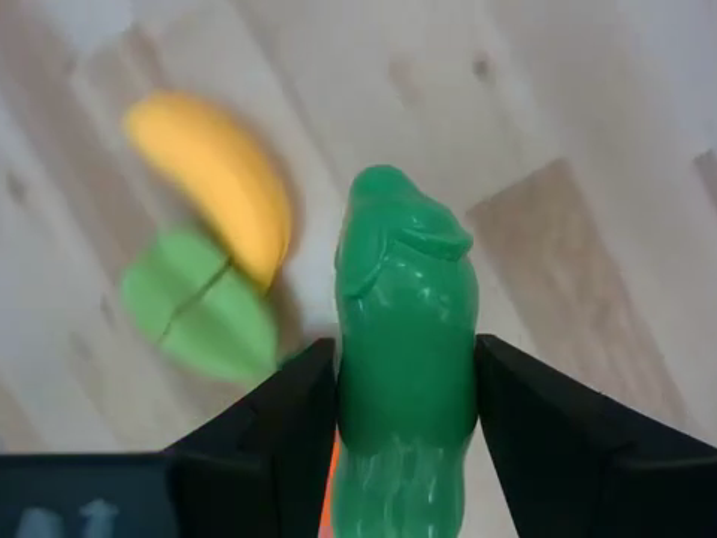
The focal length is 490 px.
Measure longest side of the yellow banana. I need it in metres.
It's about 0.084 metres long.
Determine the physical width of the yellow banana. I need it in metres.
0.036 metres wide.
